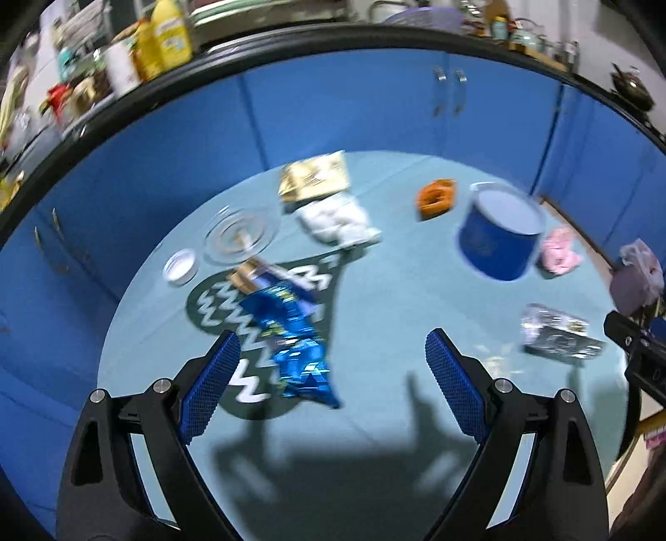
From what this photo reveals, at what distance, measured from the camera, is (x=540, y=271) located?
0.185m

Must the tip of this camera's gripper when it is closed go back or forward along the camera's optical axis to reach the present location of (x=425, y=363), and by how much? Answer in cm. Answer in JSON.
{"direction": "forward", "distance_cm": 2.6}

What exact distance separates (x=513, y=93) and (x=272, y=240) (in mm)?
725

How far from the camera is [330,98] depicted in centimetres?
32.1

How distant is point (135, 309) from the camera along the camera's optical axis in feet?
0.707

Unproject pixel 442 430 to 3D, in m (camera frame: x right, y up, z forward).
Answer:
(0.069, -0.101, 0.126)

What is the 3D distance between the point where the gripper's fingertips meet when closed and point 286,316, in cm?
4.0

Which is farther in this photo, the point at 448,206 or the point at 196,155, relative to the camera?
the point at 196,155

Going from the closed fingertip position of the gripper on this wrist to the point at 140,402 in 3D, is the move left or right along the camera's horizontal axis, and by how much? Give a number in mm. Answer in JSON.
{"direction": "left", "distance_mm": 61}

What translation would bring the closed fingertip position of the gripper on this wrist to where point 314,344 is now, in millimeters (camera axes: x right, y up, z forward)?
(-10, -12, 22)

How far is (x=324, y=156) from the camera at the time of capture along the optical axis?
0.877 ft

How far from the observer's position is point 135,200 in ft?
0.930

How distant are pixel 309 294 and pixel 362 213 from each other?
0.085 meters

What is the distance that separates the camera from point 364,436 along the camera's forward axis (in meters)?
0.132

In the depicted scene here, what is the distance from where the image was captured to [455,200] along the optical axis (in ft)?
0.850

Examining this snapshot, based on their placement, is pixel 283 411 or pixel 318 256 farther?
pixel 318 256

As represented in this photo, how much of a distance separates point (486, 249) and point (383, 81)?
0.324 metres

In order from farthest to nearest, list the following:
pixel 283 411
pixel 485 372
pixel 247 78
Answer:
pixel 247 78 > pixel 283 411 > pixel 485 372

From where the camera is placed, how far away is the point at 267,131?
321mm

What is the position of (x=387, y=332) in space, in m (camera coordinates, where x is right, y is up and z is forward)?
(0.039, -0.046, 0.176)

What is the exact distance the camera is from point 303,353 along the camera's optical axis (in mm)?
147

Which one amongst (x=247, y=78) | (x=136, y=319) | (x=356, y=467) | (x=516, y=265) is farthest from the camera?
(x=247, y=78)

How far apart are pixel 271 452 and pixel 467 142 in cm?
67.2

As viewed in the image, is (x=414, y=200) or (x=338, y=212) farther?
(x=414, y=200)

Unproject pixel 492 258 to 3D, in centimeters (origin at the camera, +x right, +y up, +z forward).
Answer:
(13.1, 0.8, 18.1)

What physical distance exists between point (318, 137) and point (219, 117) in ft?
0.510

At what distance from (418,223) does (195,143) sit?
0.981 ft
